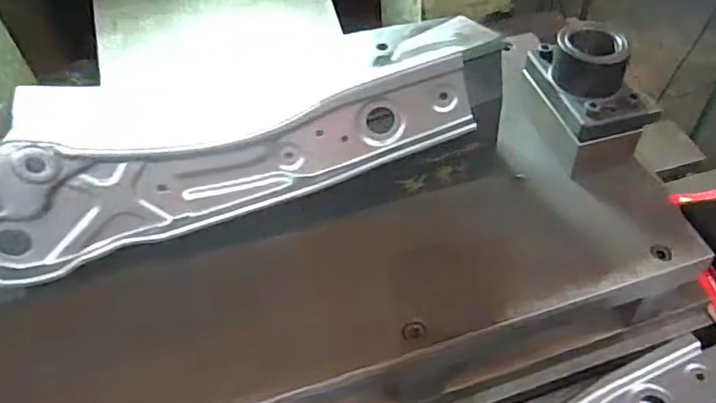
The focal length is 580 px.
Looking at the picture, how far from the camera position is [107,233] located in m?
0.513

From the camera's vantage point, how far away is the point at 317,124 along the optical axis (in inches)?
19.86

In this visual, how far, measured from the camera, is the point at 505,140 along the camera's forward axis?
2.145ft

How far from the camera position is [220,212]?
52.7cm

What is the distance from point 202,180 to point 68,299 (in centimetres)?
18.2

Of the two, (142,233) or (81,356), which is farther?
(81,356)

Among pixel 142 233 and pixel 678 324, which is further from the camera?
pixel 678 324

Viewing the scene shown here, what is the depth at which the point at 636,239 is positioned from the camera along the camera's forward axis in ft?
1.731

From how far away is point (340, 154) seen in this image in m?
0.514

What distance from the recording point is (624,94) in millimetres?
541

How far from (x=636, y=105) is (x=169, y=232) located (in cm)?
44.9

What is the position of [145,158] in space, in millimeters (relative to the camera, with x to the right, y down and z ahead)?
(-162, -34, 485)

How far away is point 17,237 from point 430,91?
1.144ft

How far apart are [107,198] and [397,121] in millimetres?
239

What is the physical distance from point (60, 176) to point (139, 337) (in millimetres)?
197

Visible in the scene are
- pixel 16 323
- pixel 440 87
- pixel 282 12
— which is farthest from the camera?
pixel 282 12

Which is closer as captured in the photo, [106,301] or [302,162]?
[302,162]

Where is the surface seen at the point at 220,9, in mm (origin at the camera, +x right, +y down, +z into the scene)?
(-273, -393, 1231)

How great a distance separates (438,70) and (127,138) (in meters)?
0.257

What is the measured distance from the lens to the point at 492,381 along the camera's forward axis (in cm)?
59.0

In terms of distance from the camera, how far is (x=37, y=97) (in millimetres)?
535

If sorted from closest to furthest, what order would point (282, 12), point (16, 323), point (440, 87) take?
point (440, 87) < point (16, 323) < point (282, 12)

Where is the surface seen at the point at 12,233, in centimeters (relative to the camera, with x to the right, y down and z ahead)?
(-26.3, 2.4, 50.0)
